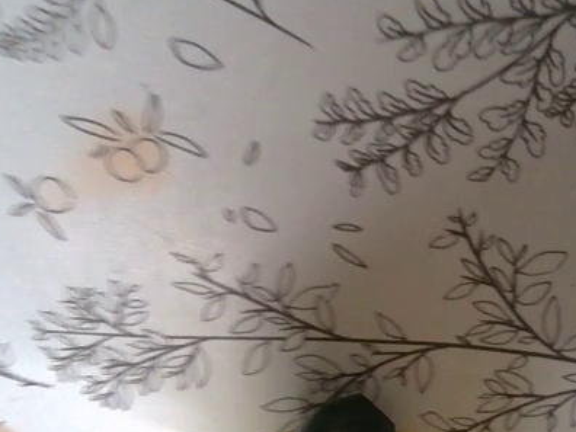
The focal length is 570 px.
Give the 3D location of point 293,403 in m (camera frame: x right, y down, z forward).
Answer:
(0.001, 0.031, 0.093)

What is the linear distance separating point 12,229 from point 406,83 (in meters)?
0.06

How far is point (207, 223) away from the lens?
0.08 meters

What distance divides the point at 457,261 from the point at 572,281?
1.7cm

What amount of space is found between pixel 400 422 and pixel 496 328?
0.02 metres

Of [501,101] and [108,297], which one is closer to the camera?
[501,101]

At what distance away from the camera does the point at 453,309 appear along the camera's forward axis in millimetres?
82

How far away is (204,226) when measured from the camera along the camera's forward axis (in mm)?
84

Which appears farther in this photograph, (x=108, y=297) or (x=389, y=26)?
(x=108, y=297)

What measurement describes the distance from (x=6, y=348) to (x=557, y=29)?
0.318 feet

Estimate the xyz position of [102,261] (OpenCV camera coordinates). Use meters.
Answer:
(-0.028, 0.007, 0.089)

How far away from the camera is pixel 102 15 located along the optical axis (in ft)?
0.25

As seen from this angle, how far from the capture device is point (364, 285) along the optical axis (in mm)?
83

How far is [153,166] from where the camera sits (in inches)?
3.23

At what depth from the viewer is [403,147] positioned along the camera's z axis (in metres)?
0.07

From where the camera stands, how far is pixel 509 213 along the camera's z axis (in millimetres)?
76

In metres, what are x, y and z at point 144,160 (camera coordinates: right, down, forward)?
(-0.020, -0.008, 0.082)

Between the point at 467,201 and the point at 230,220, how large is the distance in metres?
0.03

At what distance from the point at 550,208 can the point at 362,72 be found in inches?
1.23

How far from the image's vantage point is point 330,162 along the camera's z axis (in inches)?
3.05
